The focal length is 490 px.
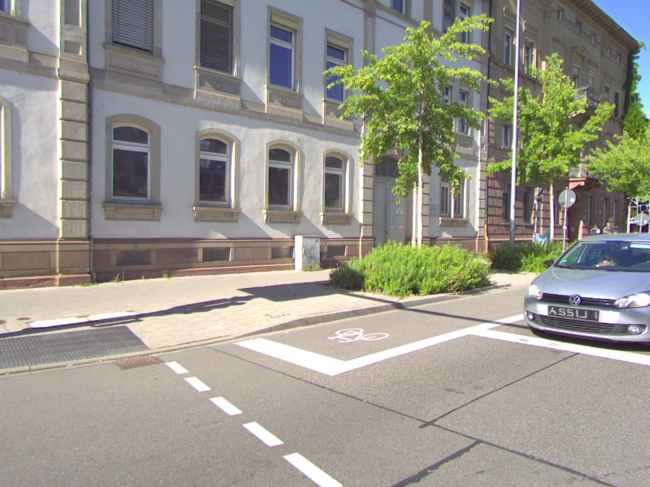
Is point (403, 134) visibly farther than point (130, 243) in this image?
Yes

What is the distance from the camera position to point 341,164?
17.1m

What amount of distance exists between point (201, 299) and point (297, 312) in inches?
84.6

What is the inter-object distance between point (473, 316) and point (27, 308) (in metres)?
7.61

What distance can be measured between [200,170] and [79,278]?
421 cm

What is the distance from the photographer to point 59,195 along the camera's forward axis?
1025 cm

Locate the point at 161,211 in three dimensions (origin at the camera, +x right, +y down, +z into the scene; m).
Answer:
(-4.19, -0.80, 12.14)

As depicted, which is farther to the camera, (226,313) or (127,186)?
(127,186)

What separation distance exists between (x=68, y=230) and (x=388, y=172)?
1232cm

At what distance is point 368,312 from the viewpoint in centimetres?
906

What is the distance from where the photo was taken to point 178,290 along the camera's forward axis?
1006cm

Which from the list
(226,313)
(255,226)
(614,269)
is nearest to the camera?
(614,269)

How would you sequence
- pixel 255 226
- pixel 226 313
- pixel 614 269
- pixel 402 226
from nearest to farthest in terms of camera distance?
pixel 614 269, pixel 226 313, pixel 255 226, pixel 402 226

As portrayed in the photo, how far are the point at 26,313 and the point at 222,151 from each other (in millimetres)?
7305

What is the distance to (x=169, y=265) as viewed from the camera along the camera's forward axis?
12.4m

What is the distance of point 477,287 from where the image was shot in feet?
41.0

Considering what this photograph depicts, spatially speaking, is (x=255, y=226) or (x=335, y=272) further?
(x=255, y=226)

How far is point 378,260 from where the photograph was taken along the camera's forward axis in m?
12.0

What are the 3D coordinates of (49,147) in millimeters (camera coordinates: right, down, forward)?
(-6011, -2028, 10113)

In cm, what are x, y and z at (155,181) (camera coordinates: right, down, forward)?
(-432, -152, 1206)

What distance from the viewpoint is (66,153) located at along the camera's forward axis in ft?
33.7

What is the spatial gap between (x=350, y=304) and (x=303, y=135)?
780 cm

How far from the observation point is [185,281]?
1136cm
